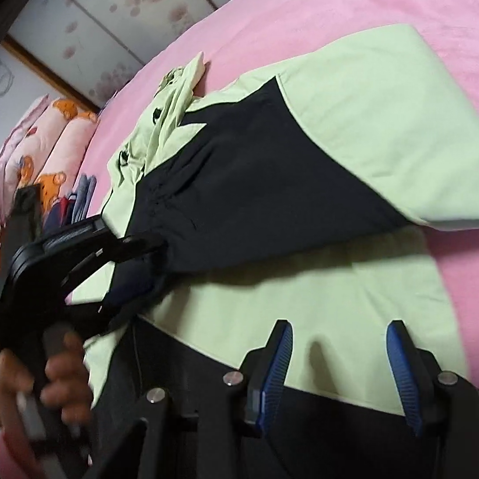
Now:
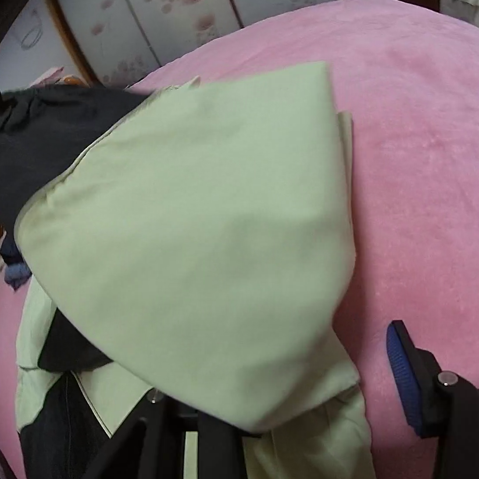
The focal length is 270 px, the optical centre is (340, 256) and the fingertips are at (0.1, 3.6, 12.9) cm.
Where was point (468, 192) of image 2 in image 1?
[455, 77]
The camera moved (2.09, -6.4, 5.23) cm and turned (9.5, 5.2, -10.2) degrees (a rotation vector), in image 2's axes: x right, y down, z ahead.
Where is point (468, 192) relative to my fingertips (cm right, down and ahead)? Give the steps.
Match in image 1: (455, 77)
Lens distortion: too large to triangulate
Depth ≈ 16.9 cm
Right of the camera ≈ 8.9 cm
Down from the camera ≈ -4.5 cm
Offset = (right, down, depth) − fingertips = (8.9, -4.5, 16.9) − (0.1, 3.6, 12.9) = (8.8, -8.1, 4.0) cm
Would closing now pinch that exact spot? no
